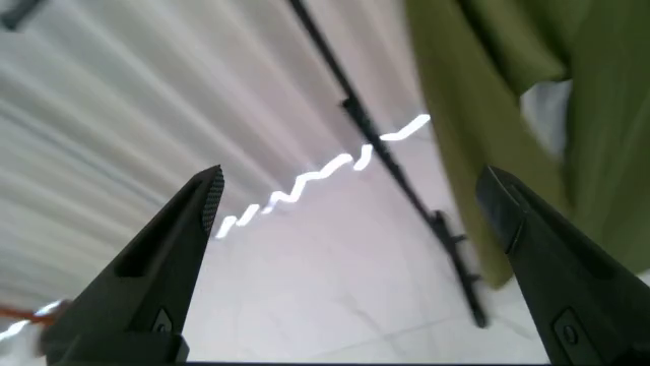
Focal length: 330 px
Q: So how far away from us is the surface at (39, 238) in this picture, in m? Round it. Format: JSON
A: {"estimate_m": 1.7}
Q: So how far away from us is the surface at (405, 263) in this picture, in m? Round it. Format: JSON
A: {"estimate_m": 1.2}
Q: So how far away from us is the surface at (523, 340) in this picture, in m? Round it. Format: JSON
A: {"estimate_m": 0.9}
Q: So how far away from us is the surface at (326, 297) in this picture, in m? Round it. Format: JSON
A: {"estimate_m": 1.2}
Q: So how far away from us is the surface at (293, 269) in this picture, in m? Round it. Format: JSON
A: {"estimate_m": 1.4}
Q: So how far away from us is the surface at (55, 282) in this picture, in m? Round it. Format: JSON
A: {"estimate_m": 2.0}
